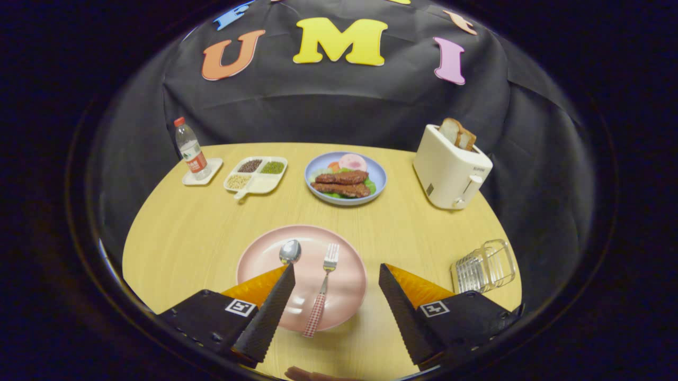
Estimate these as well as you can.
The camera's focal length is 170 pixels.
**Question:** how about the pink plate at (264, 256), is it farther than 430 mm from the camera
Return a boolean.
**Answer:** false

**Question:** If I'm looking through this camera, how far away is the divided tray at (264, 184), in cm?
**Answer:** about 38.0 cm

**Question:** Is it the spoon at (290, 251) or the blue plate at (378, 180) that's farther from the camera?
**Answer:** the blue plate

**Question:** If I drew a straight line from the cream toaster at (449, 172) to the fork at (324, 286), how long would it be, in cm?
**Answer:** about 35.1 cm

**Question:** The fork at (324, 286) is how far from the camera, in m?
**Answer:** about 0.223 m

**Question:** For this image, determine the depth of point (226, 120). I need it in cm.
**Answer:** about 55.3 cm

